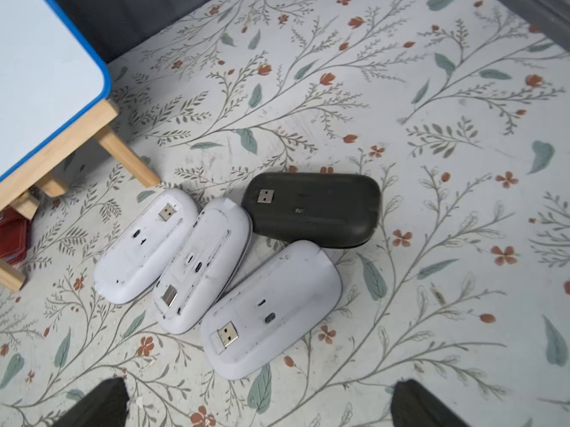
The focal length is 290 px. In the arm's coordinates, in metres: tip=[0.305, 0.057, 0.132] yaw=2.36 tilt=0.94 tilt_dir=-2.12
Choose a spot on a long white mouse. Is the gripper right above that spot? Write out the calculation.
Long white mouse: pixel (287, 296)
Going straight down, the gripper lands at: (316, 385)
Offset right in the picture: about -0.012 m
Offset up in the picture: about 0.053 m
Picture right, in the arm's axes = (cos(yaw), sin(yaw)) = (cos(2.36), sin(2.36)) = (-0.710, 0.704)
Picture up, in the arm's axes = (-sin(yaw), cos(yaw)) = (-0.704, -0.710)
Move = offset right * picture right + offset up * picture up = -0.012 * (-0.710, 0.704) + 0.053 * (-0.704, -0.710) = (-0.029, -0.046) m
Target = tip + move = (0.305, 0.057) + (-0.029, -0.046) = (0.276, 0.011) m
Distance to move = sqrt((-0.029)^2 + (-0.046)^2) = 0.054 m
Lined up (within 0.02 m)? 0.054 >= 0.02, so no
